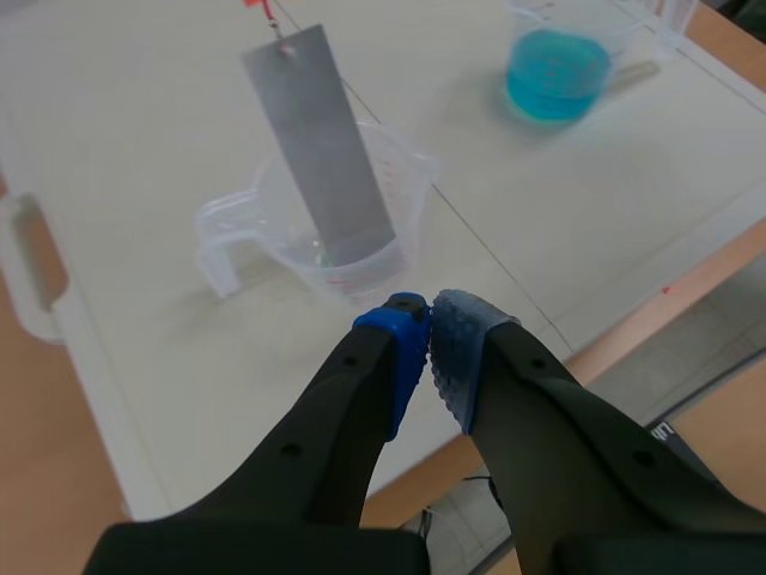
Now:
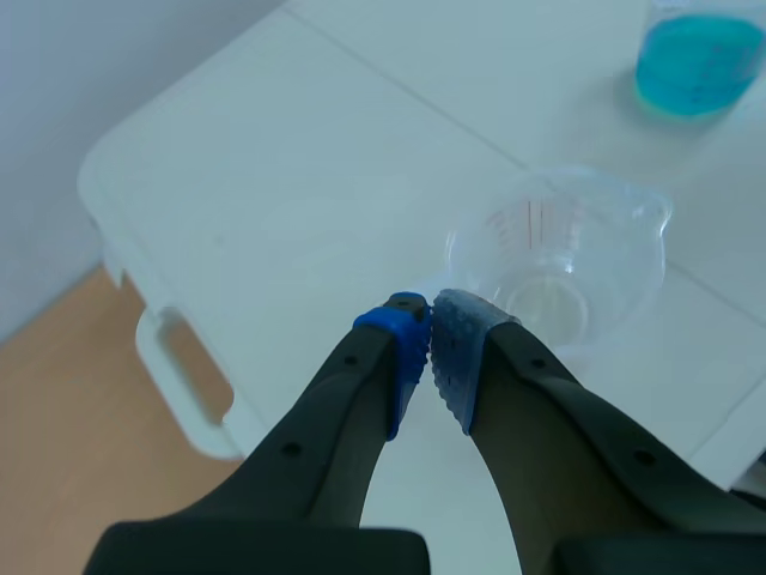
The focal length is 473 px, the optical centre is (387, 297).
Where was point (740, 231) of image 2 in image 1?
[549, 226]
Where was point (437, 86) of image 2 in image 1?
[339, 45]
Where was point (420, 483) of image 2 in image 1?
[214, 387]
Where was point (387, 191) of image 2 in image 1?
[264, 130]
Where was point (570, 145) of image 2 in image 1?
[437, 123]
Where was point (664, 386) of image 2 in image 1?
hidden
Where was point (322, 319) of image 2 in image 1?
[171, 233]
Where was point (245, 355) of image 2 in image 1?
[91, 252]
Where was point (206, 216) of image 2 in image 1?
[89, 118]
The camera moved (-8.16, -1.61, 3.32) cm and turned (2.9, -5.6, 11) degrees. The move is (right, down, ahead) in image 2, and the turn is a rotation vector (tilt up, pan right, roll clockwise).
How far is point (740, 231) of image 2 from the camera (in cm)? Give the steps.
Match in image 1: (549, 226)
Lens distortion: small
Without the rotation = (549, 226) rotated by (-2.9, 5.6, -11) degrees = (586, 213)
Shift in x = 586 - 740 = -154 px
Pixels from centre = 586 - 387 = 199 px
Depth = (focal length * move right - pixels from centre * move ahead) / shift = (473 * (-8.16) - 199 * 3.32) / (-154) = (-3859.68 - 660.68) / (-154) = -4520.36 / (-154) = 29.4 cm
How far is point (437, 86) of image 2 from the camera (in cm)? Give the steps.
Match in image 1: (339, 45)
Lens distortion: small
Without the rotation = (339, 45) rotated by (-2.9, 5.6, -11) degrees = (342, 86)
Shift in x = 342 - 437 = -95 px
Pixels from centre = 342 - 387 = -45 px
Depth = (focal length * move right - pixels from centre * move ahead) / shift = (473 * (-8.16) - (-45) * 3.32) / (-95) = (-3859.68 - (-149.4)) / (-95) = -3710.28 / (-95) = 39.1 cm
